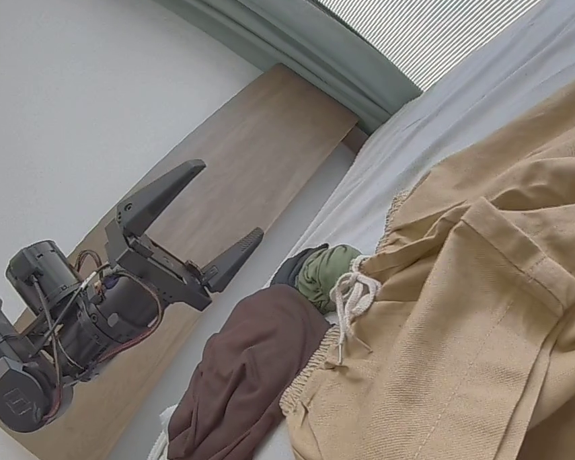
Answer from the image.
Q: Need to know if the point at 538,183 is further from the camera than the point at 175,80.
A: No
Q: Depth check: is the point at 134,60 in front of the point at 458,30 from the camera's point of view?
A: No
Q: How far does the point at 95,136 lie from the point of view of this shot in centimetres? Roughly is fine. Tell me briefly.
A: The estimated depth of the point at 95,136 from the camera is 106 cm.
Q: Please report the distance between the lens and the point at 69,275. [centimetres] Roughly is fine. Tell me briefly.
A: Relative to the camera, the point at 69,275 sits at a depth of 29 cm.
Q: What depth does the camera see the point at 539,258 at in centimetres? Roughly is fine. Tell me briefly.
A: The distance from the camera to the point at 539,258 is 11 cm.
